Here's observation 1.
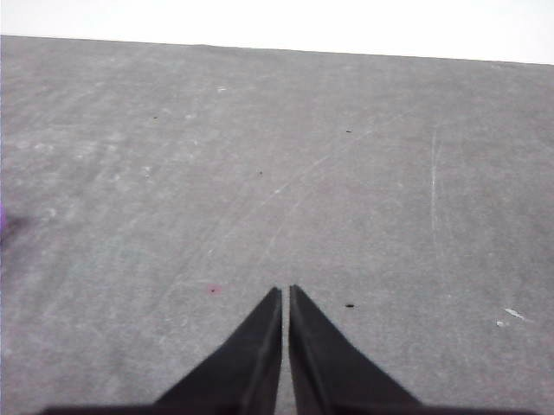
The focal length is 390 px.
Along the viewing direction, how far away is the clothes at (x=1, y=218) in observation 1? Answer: 27.8 cm.
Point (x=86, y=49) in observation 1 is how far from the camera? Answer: 64.9 cm.
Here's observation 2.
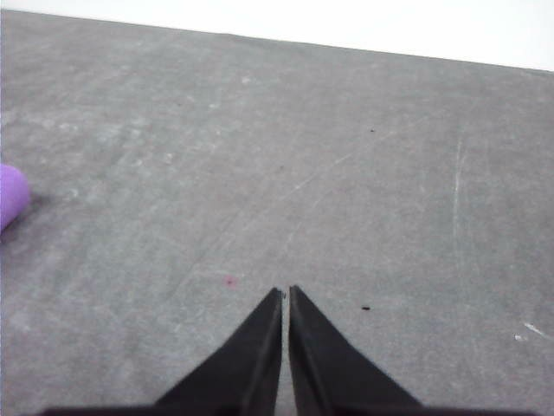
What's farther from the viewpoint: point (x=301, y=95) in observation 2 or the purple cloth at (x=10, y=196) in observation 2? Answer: Point (x=301, y=95) in observation 2.
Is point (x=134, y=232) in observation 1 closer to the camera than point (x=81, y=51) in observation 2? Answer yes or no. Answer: Yes.
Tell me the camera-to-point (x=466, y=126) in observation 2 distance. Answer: 45.7 cm.
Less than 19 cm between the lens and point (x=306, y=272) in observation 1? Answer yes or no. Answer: No.
